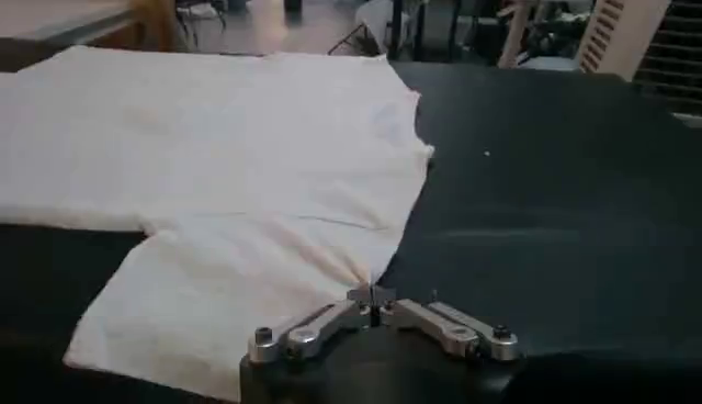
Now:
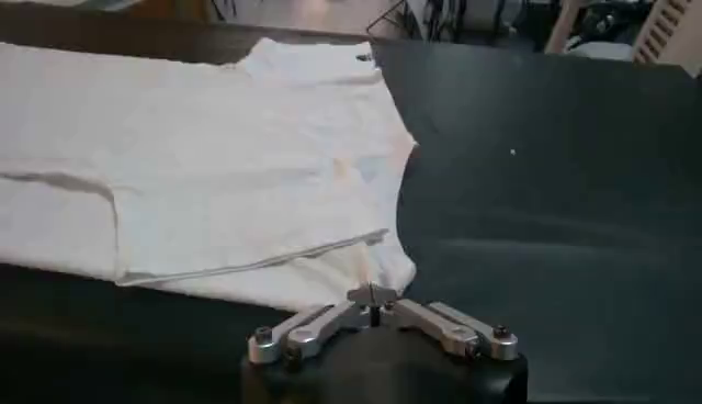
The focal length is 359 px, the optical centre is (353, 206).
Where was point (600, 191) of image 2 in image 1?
[566, 181]
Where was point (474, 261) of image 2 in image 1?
[470, 246]
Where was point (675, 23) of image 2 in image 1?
[607, 39]
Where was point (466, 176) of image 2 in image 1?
[452, 176]
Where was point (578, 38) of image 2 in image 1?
[526, 54]
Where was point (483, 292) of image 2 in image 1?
[481, 270]
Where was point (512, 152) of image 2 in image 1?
[486, 153]
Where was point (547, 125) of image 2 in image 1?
[515, 129]
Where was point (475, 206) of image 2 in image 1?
[463, 201]
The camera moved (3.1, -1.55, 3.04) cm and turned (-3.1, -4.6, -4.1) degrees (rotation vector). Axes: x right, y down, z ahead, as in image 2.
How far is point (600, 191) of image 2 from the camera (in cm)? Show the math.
Match in image 1: (566, 181)
Lens distortion: small
Corrected for the turn = (566, 181) rotated by (3.1, 4.6, 4.1) degrees = (610, 177)
Shift in y = 177 - 191 = -14 px
Pixels from centre = 177 - 206 = -29 px
Depth = (focal length · move down - pixels from centre · move ahead) / shift = (359 · (-1.55) - (-29) · 3.04) / (-14) = (-556.45 - (-88.16)) / (-14) = -468.29 / (-14) = 33.4 cm
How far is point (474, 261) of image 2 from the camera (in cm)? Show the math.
Match in image 1: (470, 246)
Lens distortion: small
Corrected for the turn = (470, 246) rotated by (3.1, 4.6, 4.1) degrees = (499, 237)
Shift in x = 499 - 474 = 25 px
Pixels from centre = 499 - 353 = 146 px
Depth = (focal length · move right - pixels from centre · move ahead) / shift = (359 · 3.1 - 146 · 3.04) / 25 = (1112.9 - 443.84) / 25 = 669.06 / 25 = 26.8 cm
